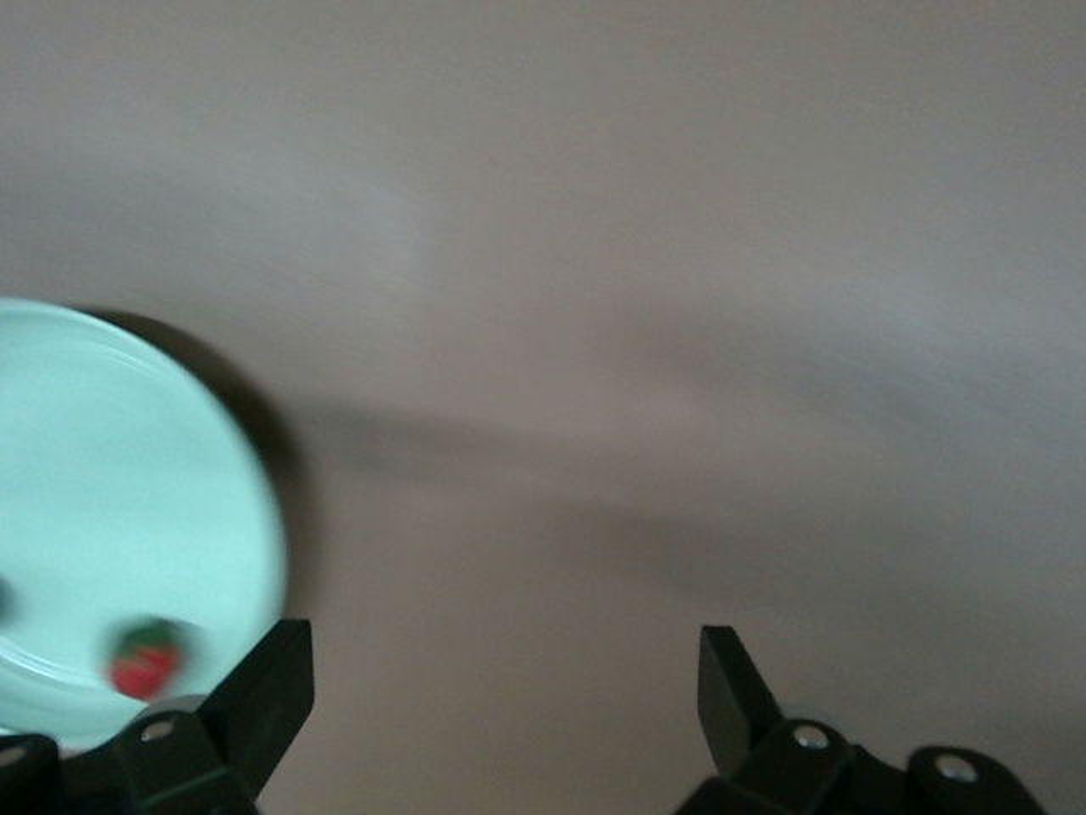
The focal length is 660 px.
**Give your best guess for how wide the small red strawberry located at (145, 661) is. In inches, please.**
Approximately 1.2 in

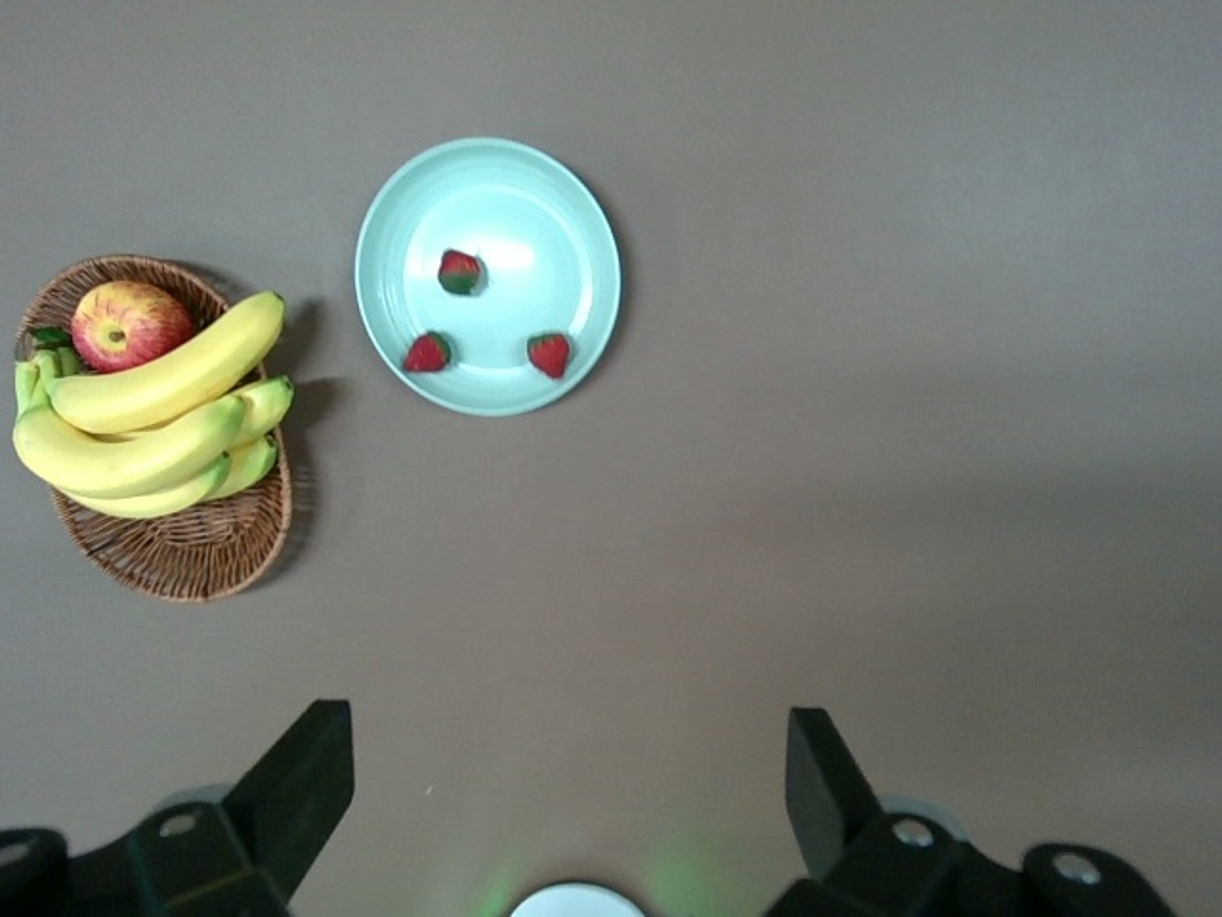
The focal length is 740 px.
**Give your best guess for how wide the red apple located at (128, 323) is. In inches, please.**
Approximately 2.9 in

